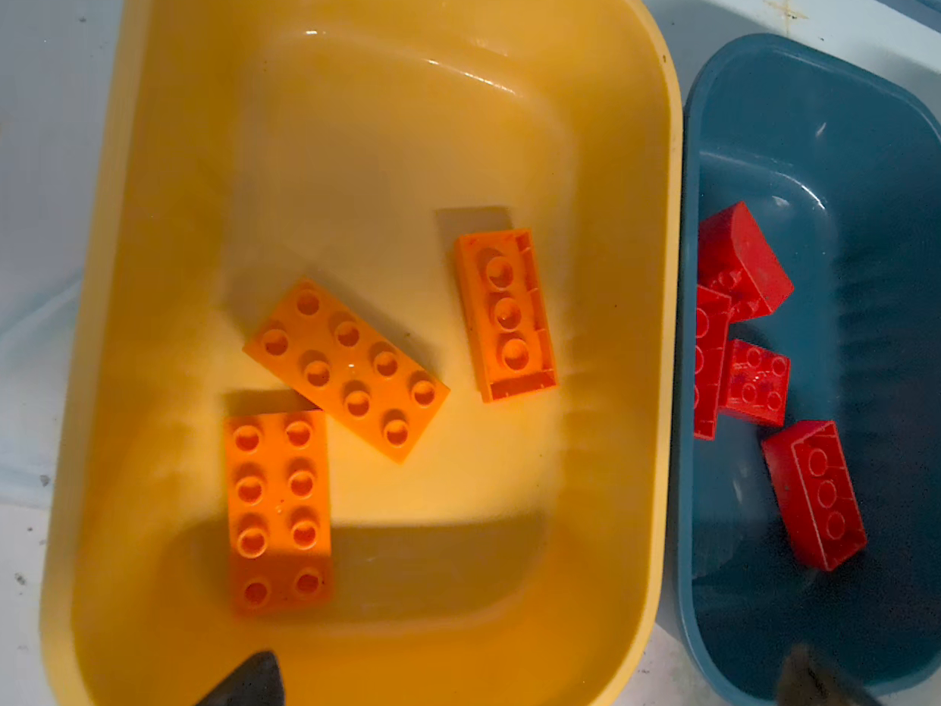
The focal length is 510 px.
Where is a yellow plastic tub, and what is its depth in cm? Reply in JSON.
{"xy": [372, 115], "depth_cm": 20.7}
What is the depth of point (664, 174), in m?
0.183
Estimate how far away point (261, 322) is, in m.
0.188
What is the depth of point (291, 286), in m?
0.193
